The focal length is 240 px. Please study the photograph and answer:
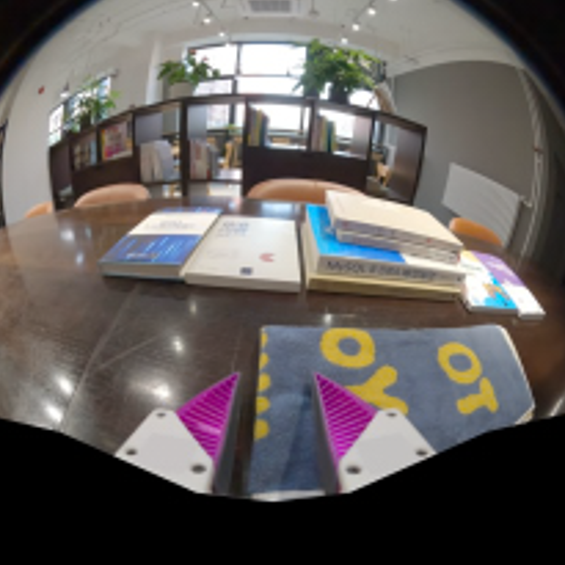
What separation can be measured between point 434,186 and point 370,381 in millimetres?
4328

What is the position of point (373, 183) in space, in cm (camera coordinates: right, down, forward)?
(60.8, -65.7, 142.7)

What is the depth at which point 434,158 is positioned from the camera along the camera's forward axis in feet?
10.160

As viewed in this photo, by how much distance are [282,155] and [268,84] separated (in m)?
4.775

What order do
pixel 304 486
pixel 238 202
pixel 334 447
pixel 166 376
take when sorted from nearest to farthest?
pixel 334 447, pixel 304 486, pixel 166 376, pixel 238 202

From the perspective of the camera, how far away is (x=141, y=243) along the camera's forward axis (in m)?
0.331

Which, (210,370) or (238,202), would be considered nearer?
(210,370)

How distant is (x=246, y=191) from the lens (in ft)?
4.487

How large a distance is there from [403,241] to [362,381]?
0.224m

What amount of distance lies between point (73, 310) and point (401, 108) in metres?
6.034

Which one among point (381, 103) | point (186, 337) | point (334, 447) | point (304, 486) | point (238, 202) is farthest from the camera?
point (381, 103)

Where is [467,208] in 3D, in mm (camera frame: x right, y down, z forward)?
(2482, -989, 2373)

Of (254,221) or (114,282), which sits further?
(254,221)

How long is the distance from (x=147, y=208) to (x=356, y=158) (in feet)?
3.767

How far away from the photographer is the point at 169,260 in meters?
0.296

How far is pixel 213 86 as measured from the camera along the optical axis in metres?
4.085

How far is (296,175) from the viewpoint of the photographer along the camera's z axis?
1.299 meters

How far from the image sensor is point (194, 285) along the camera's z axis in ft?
0.998

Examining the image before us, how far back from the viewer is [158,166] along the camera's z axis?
1.339 metres

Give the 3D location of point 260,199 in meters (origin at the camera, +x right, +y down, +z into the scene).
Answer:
(-0.059, -0.228, 0.638)

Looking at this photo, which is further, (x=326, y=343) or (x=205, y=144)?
(x=205, y=144)

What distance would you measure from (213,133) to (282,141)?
1468mm

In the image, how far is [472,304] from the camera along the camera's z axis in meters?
0.299
